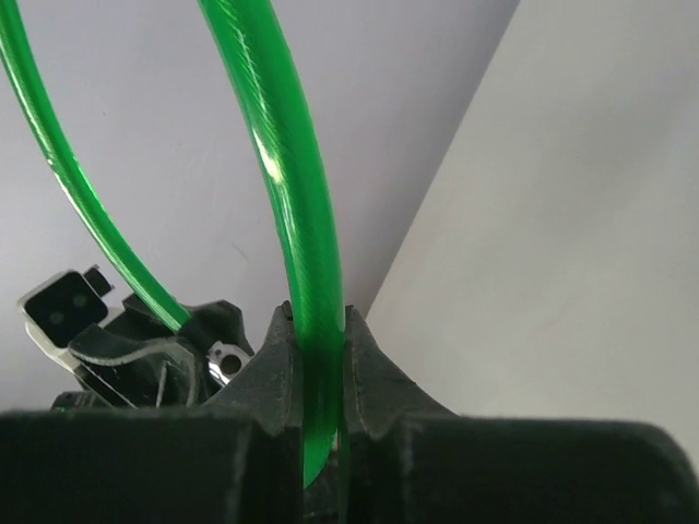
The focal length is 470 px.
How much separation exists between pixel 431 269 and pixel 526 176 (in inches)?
6.80

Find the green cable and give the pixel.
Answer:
(284, 164)

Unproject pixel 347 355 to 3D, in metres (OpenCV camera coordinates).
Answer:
(0.000, 0.020, 0.102)

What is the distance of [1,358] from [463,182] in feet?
2.27

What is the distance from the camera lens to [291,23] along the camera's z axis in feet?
2.07

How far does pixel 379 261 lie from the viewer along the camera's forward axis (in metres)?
0.81

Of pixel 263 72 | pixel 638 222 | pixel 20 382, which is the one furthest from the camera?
pixel 20 382

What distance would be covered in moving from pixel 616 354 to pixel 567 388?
54 millimetres

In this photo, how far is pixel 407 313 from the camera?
66.8cm

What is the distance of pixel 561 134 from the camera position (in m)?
0.53

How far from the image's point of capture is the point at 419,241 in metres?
0.70

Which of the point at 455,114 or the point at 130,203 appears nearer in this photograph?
the point at 130,203

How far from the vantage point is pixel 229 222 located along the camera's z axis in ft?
2.27

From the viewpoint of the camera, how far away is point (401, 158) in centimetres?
75.6

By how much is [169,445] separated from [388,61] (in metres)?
0.73

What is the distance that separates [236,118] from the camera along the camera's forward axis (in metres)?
0.65

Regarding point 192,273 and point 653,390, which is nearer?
point 653,390

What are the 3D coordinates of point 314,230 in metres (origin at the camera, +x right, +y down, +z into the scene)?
(-0.007, -0.006, 0.096)
